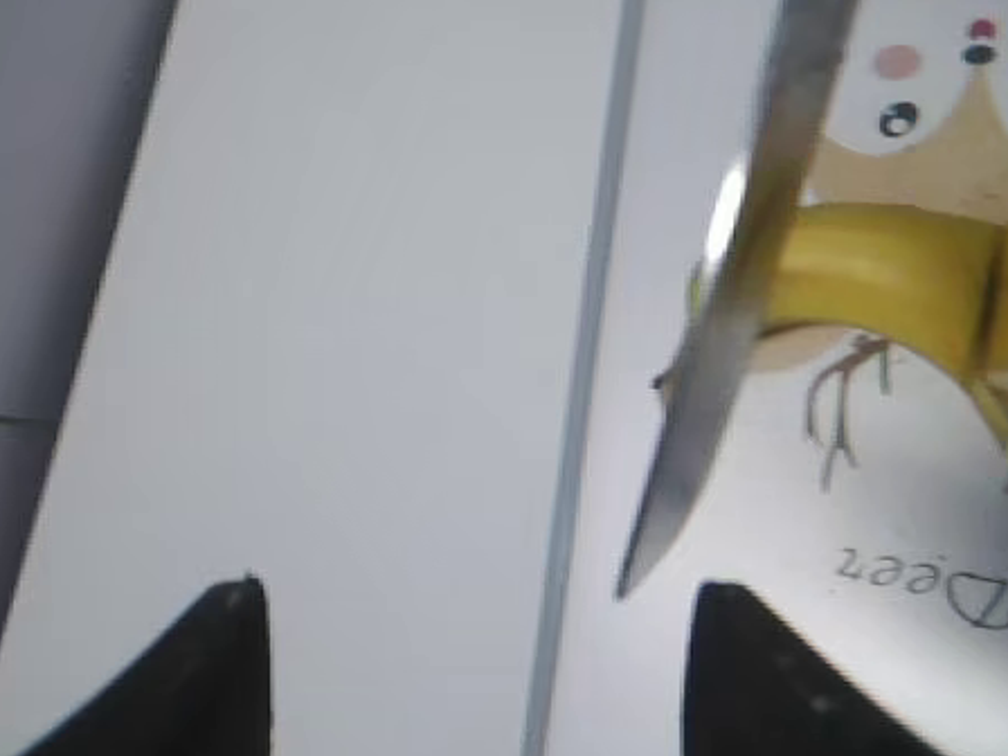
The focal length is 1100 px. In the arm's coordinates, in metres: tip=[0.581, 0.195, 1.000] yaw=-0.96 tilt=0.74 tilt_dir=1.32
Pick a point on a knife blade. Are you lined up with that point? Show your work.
Knife blade: at (752, 248)
Going straight down, the gripper lands at: (886, 619)
Gap right in the image ~ -0.023 m
Gap up in the image ~ 0.103 m
Image right, in the arm's axes = (cos(yaw), sin(yaw)) = (cos(-0.96), sin(-0.96)) = (0.574, -0.819)
Image up, in the arm's axes = (-sin(yaw), cos(yaw)) = (0.819, 0.574)
Move = gap right * image right + gap up * image up = -0.023 * (0.574, -0.819) + 0.103 * (0.819, 0.574) = (0.071, 0.078) m
Target = tip + move = (0.581, 0.195) + (0.071, 0.078) = (0.652, 0.273) m
Distance to move = sqrt(0.071**2 + 0.078**2) = 0.105 m
Lined up (within 0.02 m)? 0.105 >= 0.02, so no
